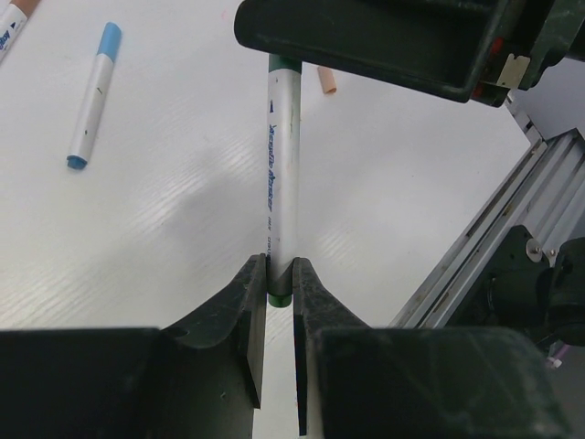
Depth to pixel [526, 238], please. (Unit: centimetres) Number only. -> 44.5
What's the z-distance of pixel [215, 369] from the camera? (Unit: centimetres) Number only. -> 5.3
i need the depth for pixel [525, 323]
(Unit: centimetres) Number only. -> 35.4
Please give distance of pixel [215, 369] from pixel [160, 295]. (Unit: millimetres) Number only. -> 235
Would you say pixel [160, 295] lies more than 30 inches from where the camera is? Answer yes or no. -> no
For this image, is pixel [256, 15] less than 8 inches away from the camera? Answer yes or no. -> yes
